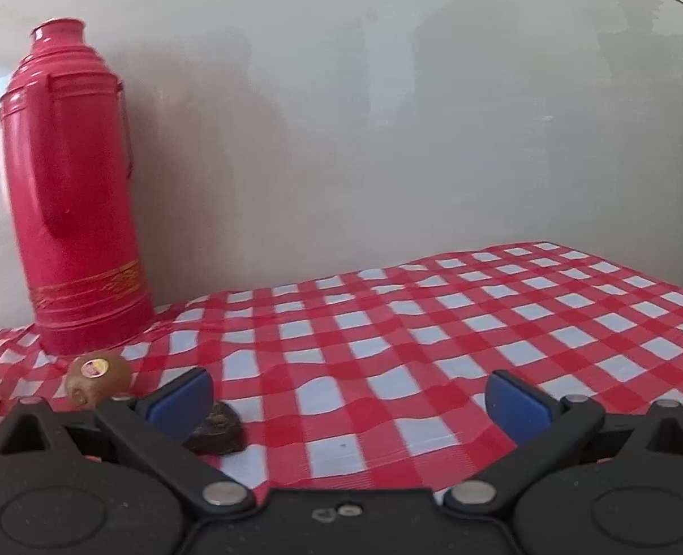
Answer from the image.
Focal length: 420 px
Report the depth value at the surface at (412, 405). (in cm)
26.4 cm

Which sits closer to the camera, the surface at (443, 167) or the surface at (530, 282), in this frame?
the surface at (530, 282)

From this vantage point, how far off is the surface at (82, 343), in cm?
36.9 cm

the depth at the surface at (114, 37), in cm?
42.7 cm

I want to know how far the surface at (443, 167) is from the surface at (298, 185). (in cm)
20.4 cm

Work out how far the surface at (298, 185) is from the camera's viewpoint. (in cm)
53.2 cm

